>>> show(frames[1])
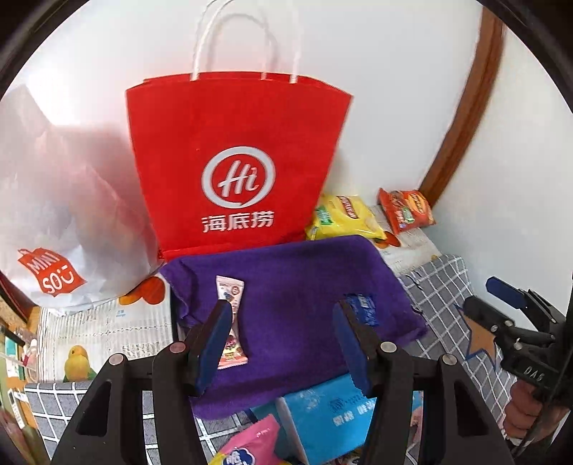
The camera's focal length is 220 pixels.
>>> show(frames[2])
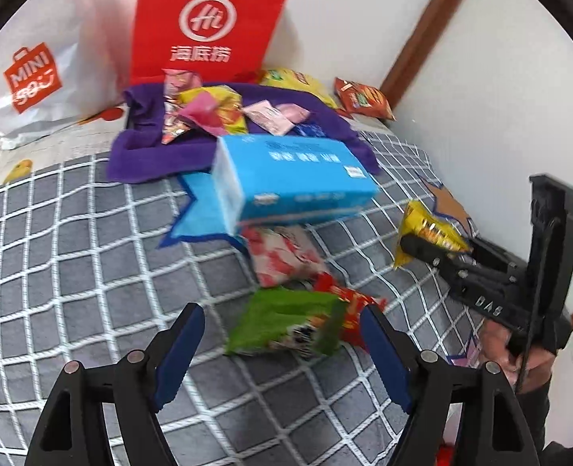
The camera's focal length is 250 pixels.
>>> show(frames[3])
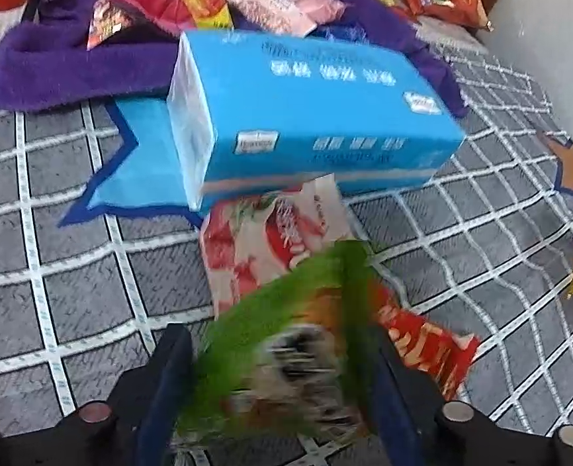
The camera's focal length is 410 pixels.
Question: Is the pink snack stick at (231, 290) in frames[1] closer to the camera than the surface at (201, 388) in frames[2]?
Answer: No.

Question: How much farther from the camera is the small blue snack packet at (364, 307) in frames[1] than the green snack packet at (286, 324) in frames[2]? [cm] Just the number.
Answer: 16.3

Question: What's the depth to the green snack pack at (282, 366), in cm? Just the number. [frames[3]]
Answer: 10.2

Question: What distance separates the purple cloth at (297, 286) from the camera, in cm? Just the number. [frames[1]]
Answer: 33.1

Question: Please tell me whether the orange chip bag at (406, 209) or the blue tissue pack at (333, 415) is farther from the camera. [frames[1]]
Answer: orange chip bag

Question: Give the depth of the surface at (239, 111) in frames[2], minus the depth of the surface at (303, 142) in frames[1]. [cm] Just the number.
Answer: 5.8

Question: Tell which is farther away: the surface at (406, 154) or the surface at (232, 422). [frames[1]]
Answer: surface at (406, 154)

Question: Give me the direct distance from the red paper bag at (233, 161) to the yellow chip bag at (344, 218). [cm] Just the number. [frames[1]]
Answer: 25.5

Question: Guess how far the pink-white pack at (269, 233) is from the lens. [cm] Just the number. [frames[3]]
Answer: 18.3

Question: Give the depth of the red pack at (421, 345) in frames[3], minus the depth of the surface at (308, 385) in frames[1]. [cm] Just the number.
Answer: -3.2

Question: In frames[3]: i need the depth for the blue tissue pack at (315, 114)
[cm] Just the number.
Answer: 18.3

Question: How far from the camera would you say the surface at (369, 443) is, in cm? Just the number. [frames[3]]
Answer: 15.4

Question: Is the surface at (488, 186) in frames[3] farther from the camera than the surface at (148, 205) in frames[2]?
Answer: Yes.

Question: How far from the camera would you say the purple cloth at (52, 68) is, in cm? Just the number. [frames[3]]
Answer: 18.4

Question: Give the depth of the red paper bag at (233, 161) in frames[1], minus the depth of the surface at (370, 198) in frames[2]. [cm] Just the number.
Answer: -4.2

